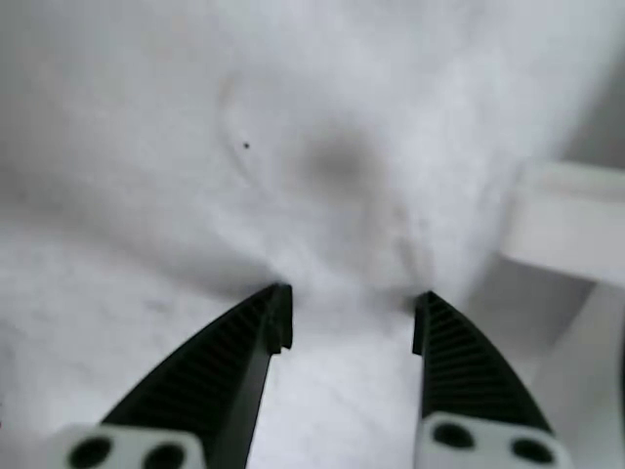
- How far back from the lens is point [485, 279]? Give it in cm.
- The camera is 11.1 centimeters from point [485, 279].
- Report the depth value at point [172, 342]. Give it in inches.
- Around 5.1 inches.
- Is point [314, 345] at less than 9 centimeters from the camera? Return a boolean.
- False
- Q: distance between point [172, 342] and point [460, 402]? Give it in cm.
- It's about 8.2 centimeters.
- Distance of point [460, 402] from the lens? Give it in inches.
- Point [460, 402] sits about 3.2 inches away.
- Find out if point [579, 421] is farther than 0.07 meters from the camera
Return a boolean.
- True
